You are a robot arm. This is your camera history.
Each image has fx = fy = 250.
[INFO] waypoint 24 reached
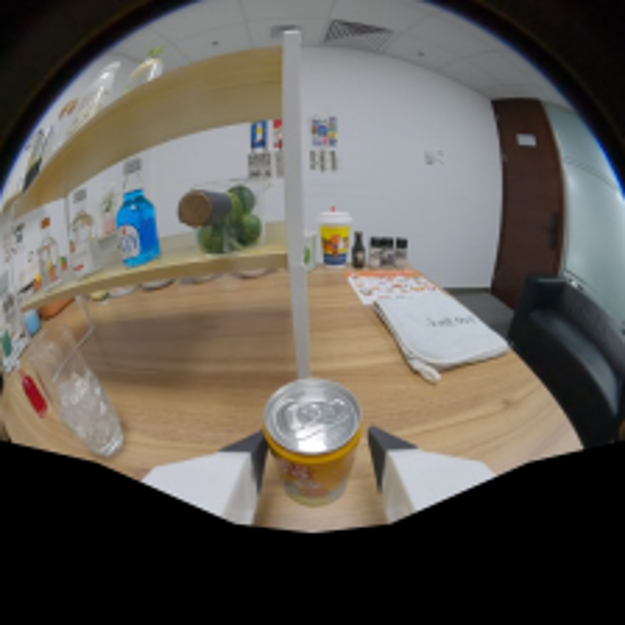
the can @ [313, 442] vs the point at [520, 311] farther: the point at [520, 311]
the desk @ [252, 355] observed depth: 31.9 cm
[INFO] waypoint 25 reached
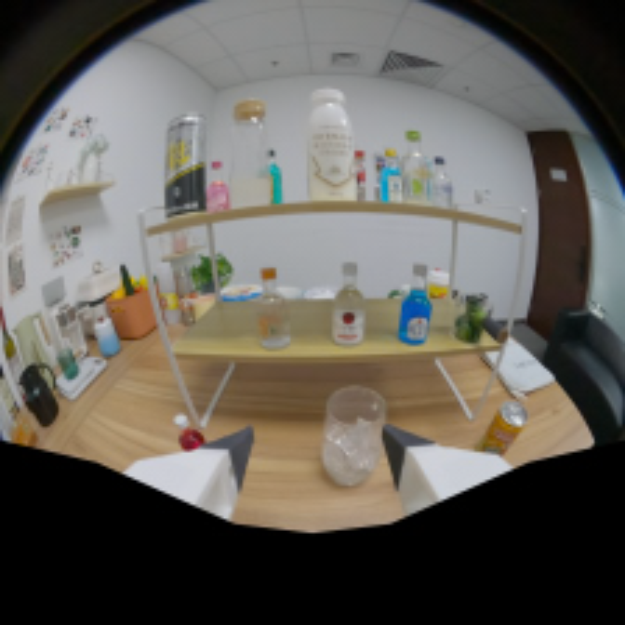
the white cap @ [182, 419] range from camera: 25.5 cm
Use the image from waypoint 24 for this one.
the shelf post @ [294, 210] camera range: 14.5 cm
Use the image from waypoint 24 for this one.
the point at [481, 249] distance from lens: 211.8 cm
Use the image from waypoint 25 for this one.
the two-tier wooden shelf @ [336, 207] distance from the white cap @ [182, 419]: 30.2 cm
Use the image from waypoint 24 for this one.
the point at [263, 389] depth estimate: 26.4 cm
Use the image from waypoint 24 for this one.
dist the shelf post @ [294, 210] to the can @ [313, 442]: 13.4 cm
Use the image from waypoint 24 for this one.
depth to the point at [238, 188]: 14.9 cm
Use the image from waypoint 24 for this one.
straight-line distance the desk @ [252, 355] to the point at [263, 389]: 6.7 cm
